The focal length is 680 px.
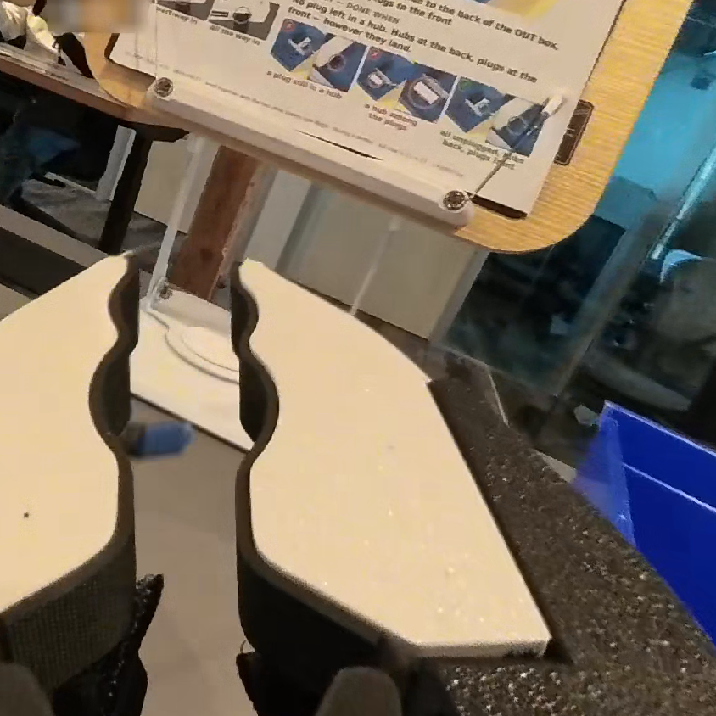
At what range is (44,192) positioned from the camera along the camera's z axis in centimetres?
343.4

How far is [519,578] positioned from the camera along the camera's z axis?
0.247ft

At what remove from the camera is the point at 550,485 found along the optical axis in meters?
0.087

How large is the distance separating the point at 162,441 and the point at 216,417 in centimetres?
5.4

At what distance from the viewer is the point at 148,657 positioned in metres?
0.226

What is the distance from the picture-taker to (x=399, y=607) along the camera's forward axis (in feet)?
0.228

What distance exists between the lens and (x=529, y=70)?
439mm

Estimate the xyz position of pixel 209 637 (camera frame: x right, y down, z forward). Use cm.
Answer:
(-5.7, 10.1, 25.0)

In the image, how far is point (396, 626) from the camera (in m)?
0.067

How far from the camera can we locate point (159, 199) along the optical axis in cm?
388.3

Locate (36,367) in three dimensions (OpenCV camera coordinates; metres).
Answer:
(-0.045, 0.001, 0.087)

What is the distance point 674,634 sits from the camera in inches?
2.91

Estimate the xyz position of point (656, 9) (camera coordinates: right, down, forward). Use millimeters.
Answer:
(162, -205, 445)
